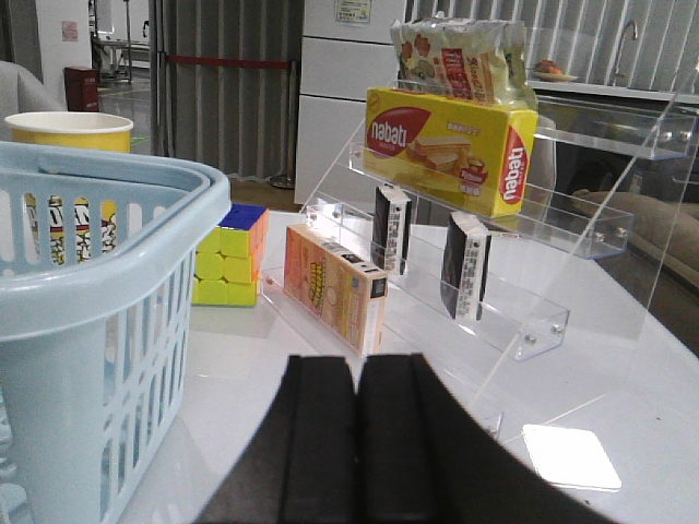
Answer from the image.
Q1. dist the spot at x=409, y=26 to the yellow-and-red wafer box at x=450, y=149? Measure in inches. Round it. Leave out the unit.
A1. 6

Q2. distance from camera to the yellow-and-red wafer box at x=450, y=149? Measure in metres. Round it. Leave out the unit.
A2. 0.49

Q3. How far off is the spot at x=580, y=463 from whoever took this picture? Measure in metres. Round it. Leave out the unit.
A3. 0.40

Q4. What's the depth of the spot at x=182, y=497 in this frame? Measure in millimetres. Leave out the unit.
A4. 339

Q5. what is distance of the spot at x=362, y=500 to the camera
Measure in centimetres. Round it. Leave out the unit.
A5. 8

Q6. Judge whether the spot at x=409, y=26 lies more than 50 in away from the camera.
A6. Nope

